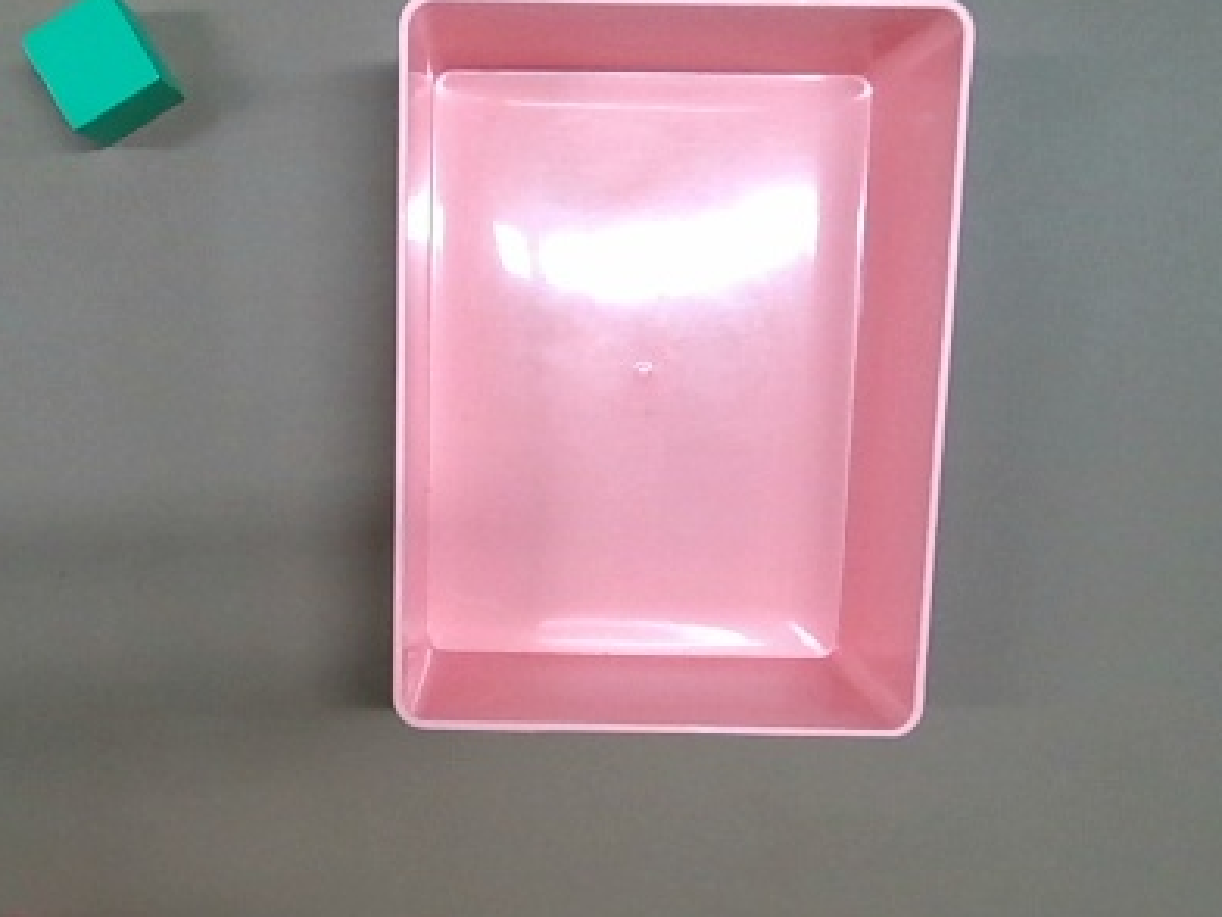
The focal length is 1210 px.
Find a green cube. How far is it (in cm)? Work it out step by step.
Pixel: (95, 60)
Opposite edges: (55, 97), (148, 39)
Span in the image = √((148 − 55)² + (97 − 39)²) = 110 px
True span ≈ 5.1 cm
Distance = focal length × true span / span in the image = 1210 × 5.1 / 110 = 56.1 cm
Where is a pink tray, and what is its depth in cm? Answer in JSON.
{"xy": [678, 207], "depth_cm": 61.0}
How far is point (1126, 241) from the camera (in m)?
0.60
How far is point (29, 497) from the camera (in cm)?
64.3
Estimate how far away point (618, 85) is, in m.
0.60
